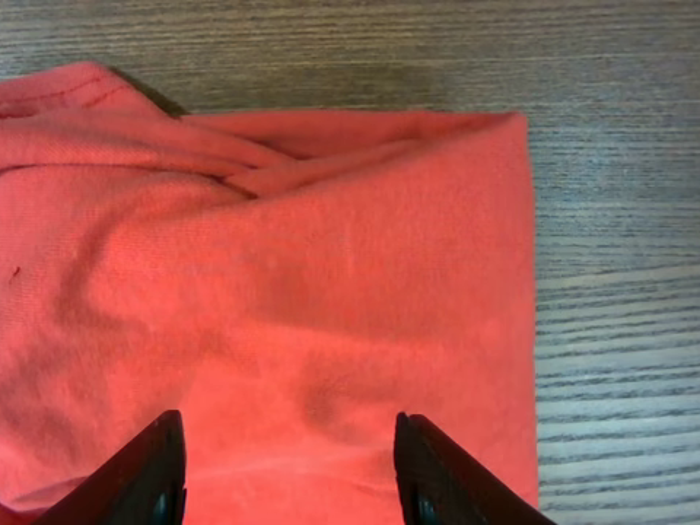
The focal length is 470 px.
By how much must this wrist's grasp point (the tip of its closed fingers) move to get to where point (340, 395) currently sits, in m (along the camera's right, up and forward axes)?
(0.007, -0.006, 0.049)

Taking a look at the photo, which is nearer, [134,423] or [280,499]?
[134,423]

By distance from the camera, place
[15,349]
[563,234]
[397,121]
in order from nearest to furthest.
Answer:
[15,349]
[397,121]
[563,234]

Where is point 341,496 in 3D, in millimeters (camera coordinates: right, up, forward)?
(-3, -81, 165)

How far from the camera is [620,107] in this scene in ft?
0.571

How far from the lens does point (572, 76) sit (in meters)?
0.170

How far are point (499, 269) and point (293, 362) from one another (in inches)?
2.68

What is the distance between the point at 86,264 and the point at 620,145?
18.1 cm

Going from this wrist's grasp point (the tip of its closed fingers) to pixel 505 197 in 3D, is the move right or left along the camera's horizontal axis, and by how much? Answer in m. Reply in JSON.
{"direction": "right", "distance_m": 0.056}

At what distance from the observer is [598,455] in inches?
7.67

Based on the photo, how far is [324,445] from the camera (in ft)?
0.480

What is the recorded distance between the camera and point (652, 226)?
0.183 m

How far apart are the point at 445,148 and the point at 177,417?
10.5 centimetres

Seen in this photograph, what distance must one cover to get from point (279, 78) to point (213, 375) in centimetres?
9.8

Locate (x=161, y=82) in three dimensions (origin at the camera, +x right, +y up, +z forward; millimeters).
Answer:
(-63, 60, 150)

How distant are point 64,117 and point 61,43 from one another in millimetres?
28

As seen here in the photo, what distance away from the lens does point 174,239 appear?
0.129 metres

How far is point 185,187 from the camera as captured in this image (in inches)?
5.26

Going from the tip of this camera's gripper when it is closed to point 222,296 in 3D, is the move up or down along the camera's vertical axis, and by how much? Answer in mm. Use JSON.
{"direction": "up", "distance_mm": 25}

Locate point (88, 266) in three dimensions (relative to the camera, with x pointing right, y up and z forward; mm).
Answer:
(-74, -1, 127)

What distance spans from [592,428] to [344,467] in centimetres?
10.1

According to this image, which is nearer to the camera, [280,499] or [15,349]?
[15,349]

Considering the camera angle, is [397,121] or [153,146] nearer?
[153,146]

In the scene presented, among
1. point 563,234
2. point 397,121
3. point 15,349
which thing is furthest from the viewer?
point 563,234

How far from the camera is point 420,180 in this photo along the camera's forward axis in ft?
0.463

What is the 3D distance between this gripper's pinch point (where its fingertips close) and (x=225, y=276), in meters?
0.055

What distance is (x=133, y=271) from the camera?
12.8 cm
